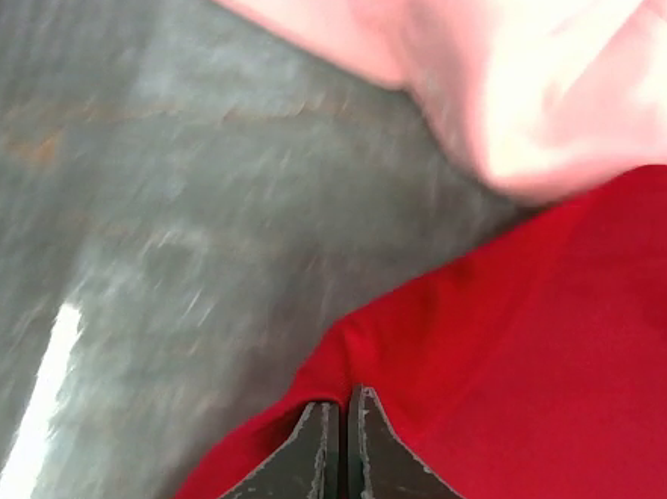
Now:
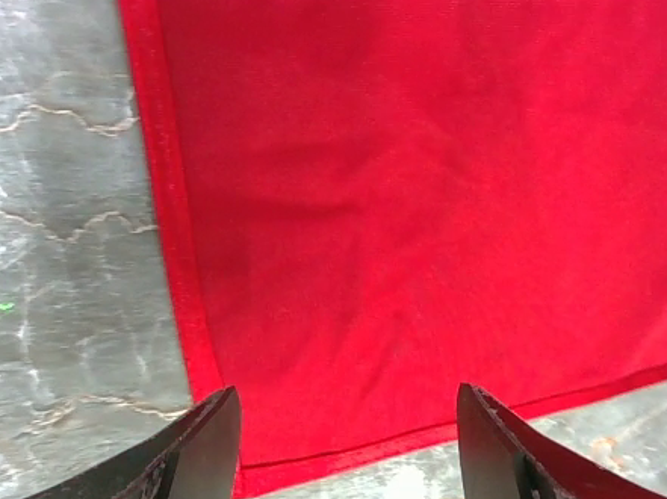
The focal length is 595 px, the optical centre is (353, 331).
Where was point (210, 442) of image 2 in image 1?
on the gripper
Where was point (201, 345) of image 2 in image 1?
out of view
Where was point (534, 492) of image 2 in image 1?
on the gripper
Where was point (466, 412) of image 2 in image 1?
on the gripper
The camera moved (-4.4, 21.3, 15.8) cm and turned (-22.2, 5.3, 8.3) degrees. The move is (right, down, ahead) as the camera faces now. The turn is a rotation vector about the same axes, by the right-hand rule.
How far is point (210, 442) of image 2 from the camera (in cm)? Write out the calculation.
Same point in image 1: it moves with the camera, so can't triangulate
Estimated depth ≈ 12.1 cm
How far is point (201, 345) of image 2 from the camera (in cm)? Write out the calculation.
Same point in image 1: out of view, so can't triangulate
Estimated depth ≈ 17.1 cm
